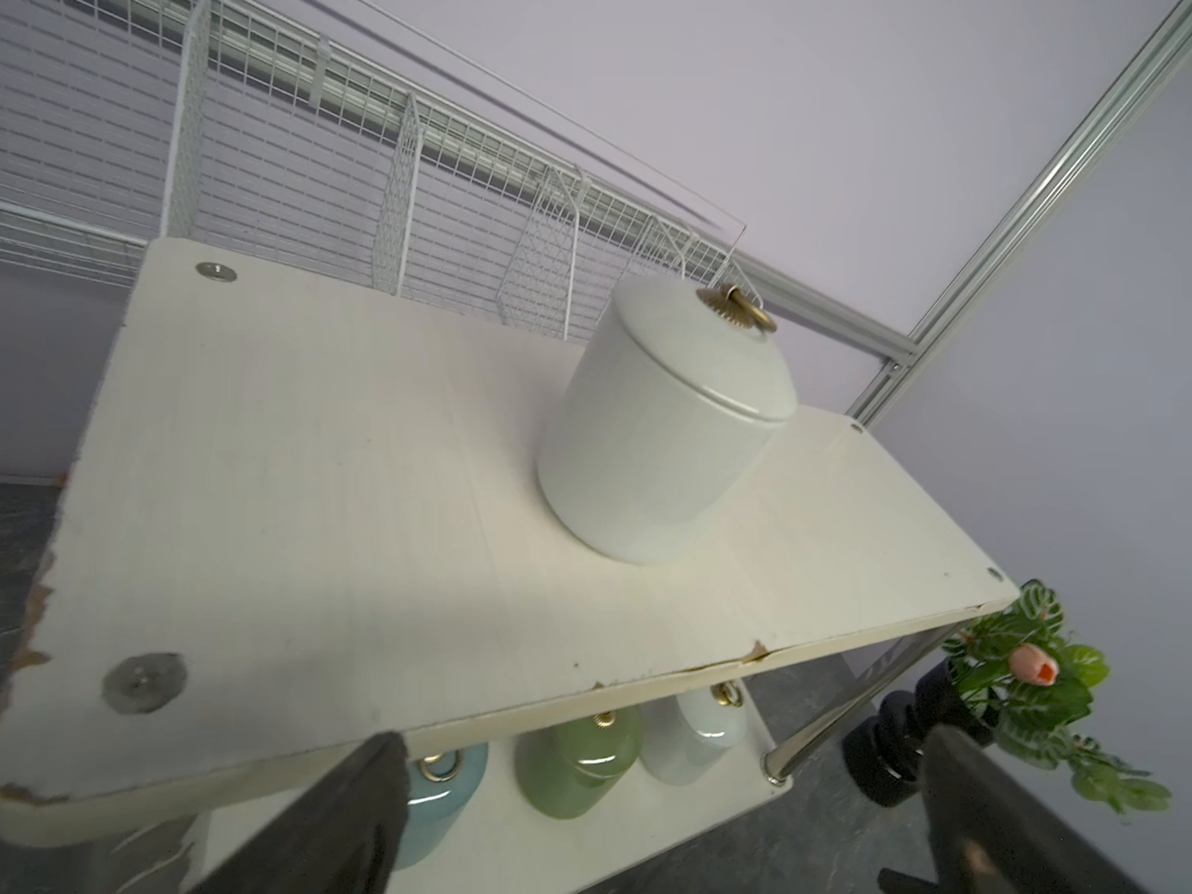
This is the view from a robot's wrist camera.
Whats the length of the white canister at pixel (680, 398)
Approx. 9.6 centimetres
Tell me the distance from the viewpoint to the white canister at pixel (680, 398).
Approx. 15.6 centimetres
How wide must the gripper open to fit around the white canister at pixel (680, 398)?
Approx. 6.7 centimetres
